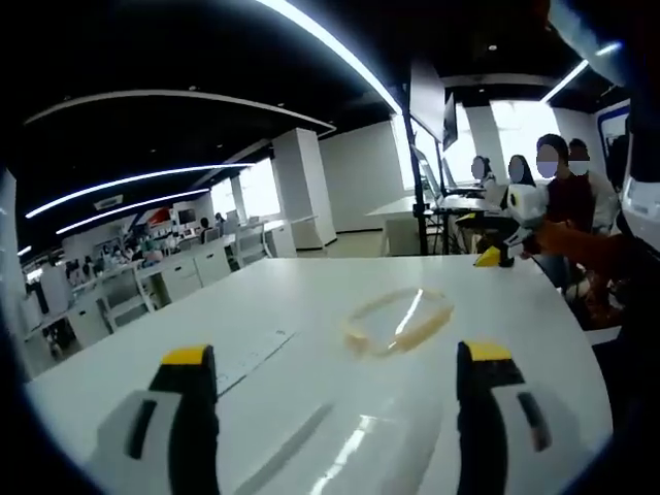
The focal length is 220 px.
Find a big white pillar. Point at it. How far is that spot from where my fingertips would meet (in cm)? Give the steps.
Where the fingertips would meet: at (329, 330), depth ≈ 12.4 cm
Big white pillar: at (296, 164), depth ≈ 425.6 cm
Forward = object depth - fingertip depth = 425.6 - 12.4 = 413.2 cm
Right of the fingertips ≈ -77.5 cm
Down from the fingertips ≈ -175.3 cm
Distance = √(forward² + right² + down²) = √(413.2² + (-77.5)² + (-175.3)²) = 455.5 cm
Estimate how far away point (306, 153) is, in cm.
431.1
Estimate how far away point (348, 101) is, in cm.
353.4
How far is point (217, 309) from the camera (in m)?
0.58
